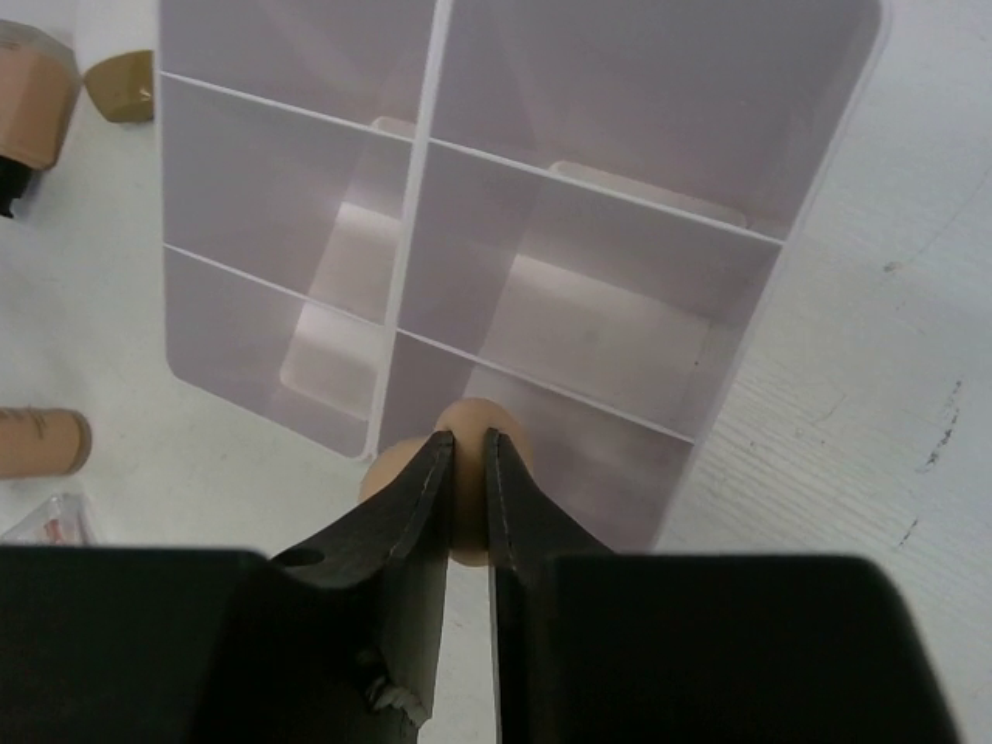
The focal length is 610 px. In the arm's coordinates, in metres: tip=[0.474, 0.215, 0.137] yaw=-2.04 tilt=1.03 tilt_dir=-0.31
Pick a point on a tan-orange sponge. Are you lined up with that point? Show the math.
Tan-orange sponge: pixel (473, 416)
Where the gripper would land if lowered straight down: (470, 448)
Offset right in the image ≈ -0.001 m
Offset up in the image ≈ 0.009 m
Image right, in the arm's axes = (cos(yaw), sin(yaw)) = (cos(-2.04), sin(-2.04)) = (-0.452, -0.892)
Image up, in the arm's axes = (-sin(yaw), cos(yaw)) = (0.892, -0.452)
Move = offset right × image right + offset up × image up = -0.001 × (-0.452, -0.892) + 0.009 × (0.892, -0.452) = (0.008, -0.003) m
Target = tip + move = (0.474, 0.215) + (0.008, -0.003) = (0.482, 0.212) m
Distance to move = √(0.008² + (-0.003)²) = 0.009 m
Lined up (within 0.02 m)? 0.009 < 0.02, so yes
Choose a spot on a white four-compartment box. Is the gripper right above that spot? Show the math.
White four-compartment box: pixel (434, 148)
Where the gripper would land if lowered straight down: (470, 448)
Offset right in the image ≈ -0.011 m
Offset up in the image ≈ 0.080 m
Image right, in the arm's axes = (cos(yaw), sin(yaw)) = (cos(-2.04), sin(-2.04)) = (-0.452, -0.892)
Image up, in the arm's axes = (-sin(yaw), cos(yaw)) = (0.892, -0.452)
Move = offset right × image right + offset up × image up = -0.011 × (-0.452, -0.892) + 0.080 × (0.892, -0.452) = (0.076, -0.026) m
Target = tip + move = (0.474, 0.215) + (0.076, -0.026) = (0.550, 0.189) m
Distance to move = √(0.076² + (-0.026)²) = 0.080 m
Lined up (within 0.02 m)? 0.080 ≥ 0.02, so no
